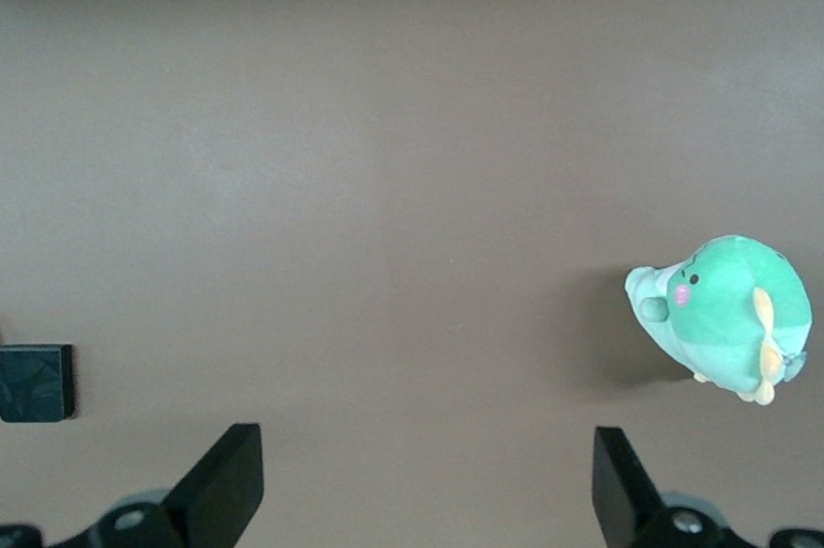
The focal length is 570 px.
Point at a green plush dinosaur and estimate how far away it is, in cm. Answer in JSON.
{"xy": [727, 315], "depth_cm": 42.2}
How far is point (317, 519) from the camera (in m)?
0.626
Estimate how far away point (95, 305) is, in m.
0.623
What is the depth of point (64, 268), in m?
0.623
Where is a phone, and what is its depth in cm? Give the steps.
Pixel: (34, 381)
Edge pixels: (37, 344), (37, 423)
Size in pixels = 423 - 344 = 79 px
Real size ≈ 8.7 cm
Distance = focal length * real size / size in pixels = 570 * 8.7 / 79 = 62.8 cm
